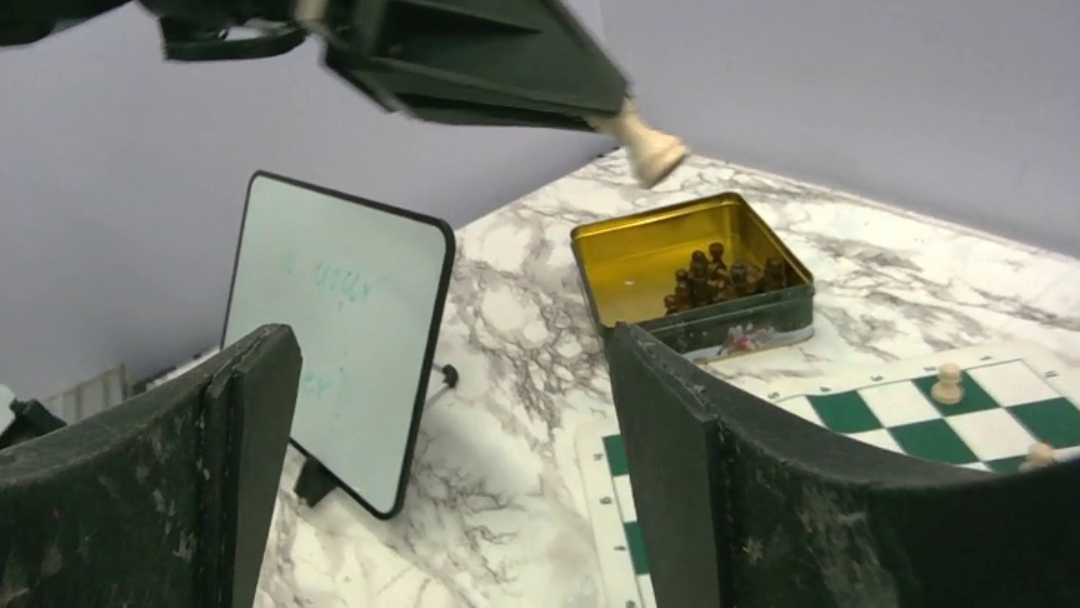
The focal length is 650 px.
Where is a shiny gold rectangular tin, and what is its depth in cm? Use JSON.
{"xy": [634, 248], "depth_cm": 65.2}
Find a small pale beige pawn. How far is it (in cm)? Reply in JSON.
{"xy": [948, 392], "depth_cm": 42.7}
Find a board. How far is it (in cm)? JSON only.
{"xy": [1031, 401], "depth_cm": 41.5}
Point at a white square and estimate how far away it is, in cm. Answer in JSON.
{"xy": [991, 433], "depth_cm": 40.3}
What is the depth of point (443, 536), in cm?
44.4
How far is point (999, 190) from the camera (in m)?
0.553
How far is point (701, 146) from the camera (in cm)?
84.0
